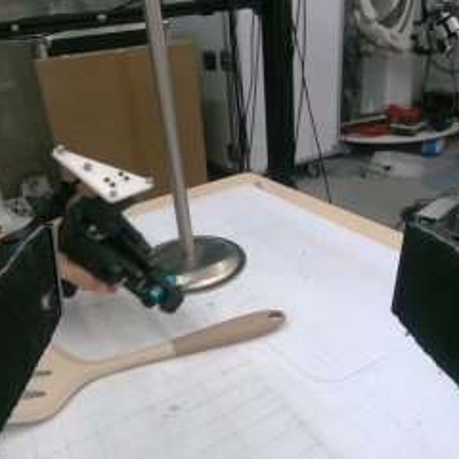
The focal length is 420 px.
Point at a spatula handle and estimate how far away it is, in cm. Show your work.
Pixel: (255, 324)
Endpoints: (174, 348), (284, 315)
Size in pixels = √((284 − 174)² + (348 − 315)²) = 115 px
Real size ≈ 11.4 cm
Distance = focal length × real size ÷ size in pixels = 420 × 11.4 ÷ 115 = 41.6 cm
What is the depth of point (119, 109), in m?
1.992
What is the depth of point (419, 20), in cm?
300.9
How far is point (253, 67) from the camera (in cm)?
200.2
